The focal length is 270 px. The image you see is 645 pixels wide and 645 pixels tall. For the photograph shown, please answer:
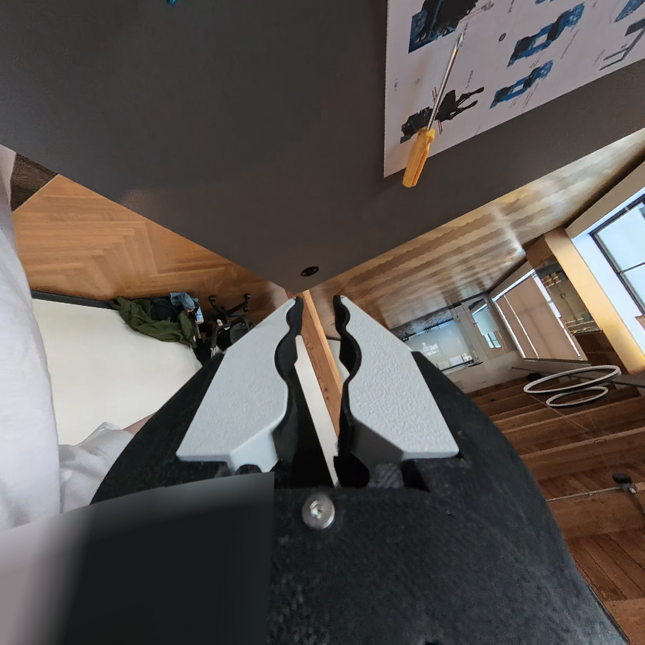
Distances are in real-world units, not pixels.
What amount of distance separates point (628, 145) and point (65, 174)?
4606 millimetres

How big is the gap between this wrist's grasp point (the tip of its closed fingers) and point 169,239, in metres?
2.072

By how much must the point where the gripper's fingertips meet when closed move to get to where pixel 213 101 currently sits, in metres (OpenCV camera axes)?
(-0.072, -0.136, 0.030)

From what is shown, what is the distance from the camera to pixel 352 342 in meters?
0.101

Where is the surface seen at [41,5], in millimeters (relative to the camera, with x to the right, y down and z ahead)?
(-128, -144, 123)

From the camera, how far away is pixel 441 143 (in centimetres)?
29.6

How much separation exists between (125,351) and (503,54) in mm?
2726

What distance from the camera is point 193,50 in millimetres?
155

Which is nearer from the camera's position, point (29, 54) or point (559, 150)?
point (29, 54)

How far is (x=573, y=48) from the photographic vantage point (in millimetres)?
240

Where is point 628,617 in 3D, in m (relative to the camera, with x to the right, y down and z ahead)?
(1.821, 1.757, 1.609)

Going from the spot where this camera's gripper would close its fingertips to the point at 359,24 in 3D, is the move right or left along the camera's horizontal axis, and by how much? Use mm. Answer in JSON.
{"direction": "right", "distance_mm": 25}

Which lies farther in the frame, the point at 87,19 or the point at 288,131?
the point at 288,131

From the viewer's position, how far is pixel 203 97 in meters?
0.179

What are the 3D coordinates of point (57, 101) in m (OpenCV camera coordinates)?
(-0.153, -0.128, 0.156)

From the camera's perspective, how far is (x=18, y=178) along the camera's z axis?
116.2cm

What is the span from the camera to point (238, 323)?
2.887 metres

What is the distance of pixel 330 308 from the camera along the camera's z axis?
4810 millimetres

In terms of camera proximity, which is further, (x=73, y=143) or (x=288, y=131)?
(x=288, y=131)

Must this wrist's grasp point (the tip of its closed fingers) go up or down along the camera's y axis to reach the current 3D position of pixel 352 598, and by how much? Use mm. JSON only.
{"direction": "down", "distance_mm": 54}

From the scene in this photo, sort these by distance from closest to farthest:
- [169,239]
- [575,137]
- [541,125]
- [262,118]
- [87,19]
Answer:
[87,19] < [262,118] < [541,125] < [575,137] < [169,239]

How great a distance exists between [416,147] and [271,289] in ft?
10.115

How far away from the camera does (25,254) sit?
157.0 cm

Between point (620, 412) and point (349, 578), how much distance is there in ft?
21.408

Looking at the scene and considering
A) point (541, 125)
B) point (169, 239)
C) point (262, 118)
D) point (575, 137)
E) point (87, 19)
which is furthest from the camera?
point (169, 239)

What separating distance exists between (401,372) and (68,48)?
22.6 cm

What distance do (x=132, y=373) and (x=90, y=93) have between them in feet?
8.326
